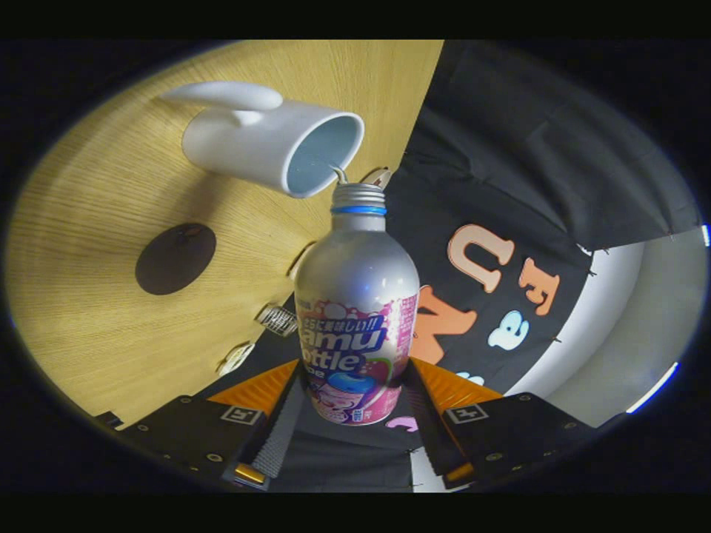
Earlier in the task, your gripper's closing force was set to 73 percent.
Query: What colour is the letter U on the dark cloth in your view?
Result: The letter U is a pale orange or peach colour.
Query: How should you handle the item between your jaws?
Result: Hold it gently but securely, so it neither slips nor gets dented.
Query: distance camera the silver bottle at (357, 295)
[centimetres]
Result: 10.0
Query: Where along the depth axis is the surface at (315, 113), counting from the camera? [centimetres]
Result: 10.0
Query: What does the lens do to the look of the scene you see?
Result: Strong fisheye distortion with dark corners.
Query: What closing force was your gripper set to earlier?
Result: 73 percent
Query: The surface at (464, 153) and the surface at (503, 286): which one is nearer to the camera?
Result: surface at (464, 153)
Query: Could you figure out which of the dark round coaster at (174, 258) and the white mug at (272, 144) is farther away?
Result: dark round coaster
